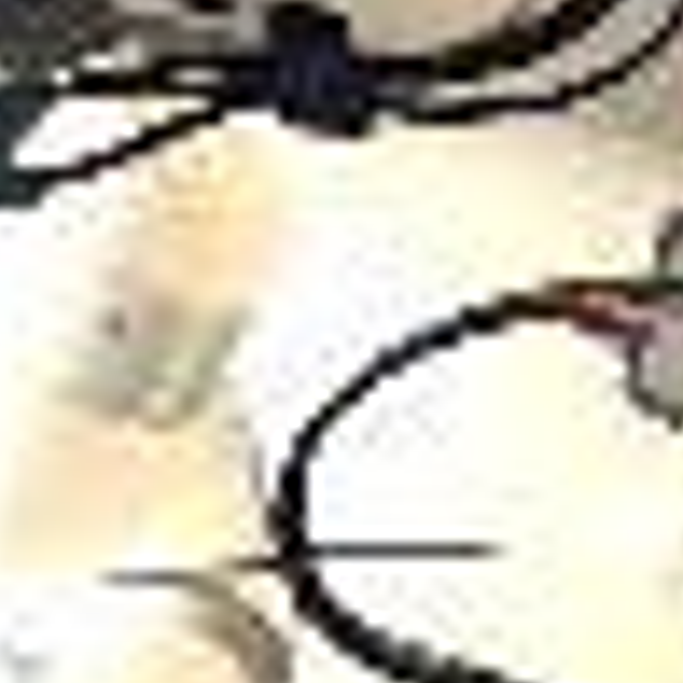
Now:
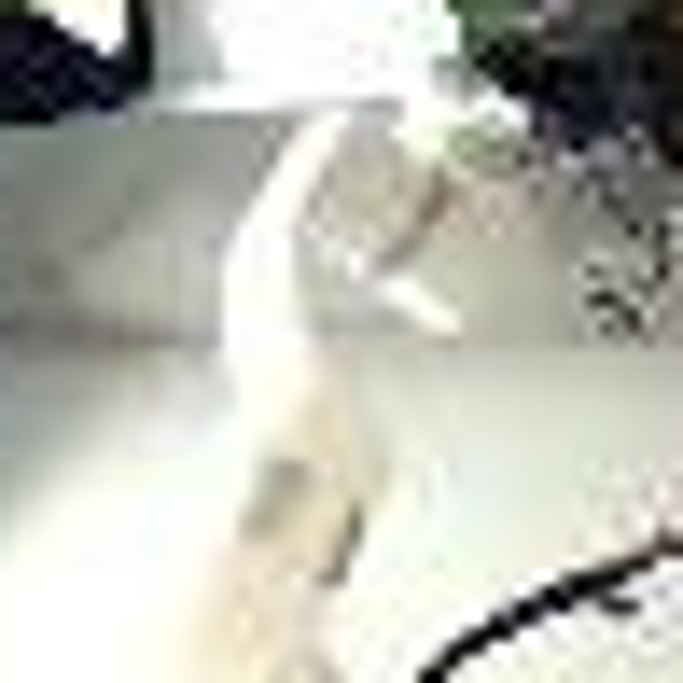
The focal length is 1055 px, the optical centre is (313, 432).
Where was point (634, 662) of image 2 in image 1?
[520, 427]
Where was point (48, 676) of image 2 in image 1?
out of view
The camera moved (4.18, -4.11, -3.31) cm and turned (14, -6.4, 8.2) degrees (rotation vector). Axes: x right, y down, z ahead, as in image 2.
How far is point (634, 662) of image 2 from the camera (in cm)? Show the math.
Same point in image 1: (520, 427)
Lens distortion: too large to triangulate
Estimated depth ≈ 207.0 cm
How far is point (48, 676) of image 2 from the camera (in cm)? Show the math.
Same point in image 1: out of view, so can't triangulate
Estimated depth ≈ 246.4 cm
